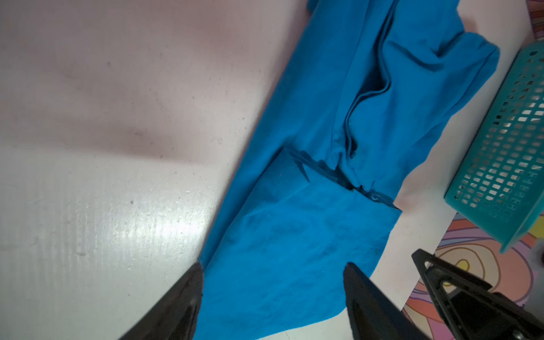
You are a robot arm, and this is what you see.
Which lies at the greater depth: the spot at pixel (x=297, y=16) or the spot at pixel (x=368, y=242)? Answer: The spot at pixel (x=368, y=242)
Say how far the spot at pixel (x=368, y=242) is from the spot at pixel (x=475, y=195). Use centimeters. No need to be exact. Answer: Approximately 25 cm
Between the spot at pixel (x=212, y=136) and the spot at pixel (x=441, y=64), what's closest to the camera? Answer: The spot at pixel (x=212, y=136)
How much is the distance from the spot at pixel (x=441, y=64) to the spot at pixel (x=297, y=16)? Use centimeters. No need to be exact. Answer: Approximately 16 cm
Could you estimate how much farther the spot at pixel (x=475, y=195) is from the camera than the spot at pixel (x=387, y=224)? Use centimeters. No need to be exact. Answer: Approximately 9 cm
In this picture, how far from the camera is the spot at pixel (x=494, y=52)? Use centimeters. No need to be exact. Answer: Approximately 21 cm
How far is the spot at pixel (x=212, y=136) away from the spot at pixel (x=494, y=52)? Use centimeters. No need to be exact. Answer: Approximately 31 cm
